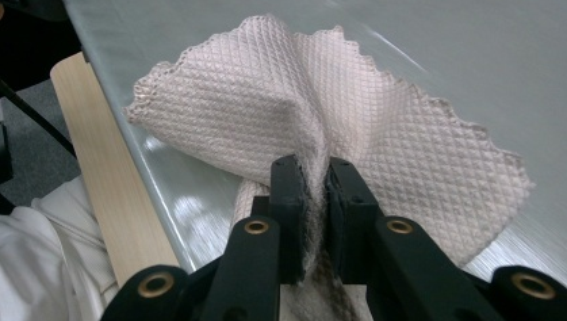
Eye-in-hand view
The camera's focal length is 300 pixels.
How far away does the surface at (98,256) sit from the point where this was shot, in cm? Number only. 34.0
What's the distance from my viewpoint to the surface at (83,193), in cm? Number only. 38.9
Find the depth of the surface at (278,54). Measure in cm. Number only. 16.5
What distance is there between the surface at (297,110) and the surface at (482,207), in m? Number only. 0.087
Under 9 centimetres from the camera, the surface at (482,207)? no
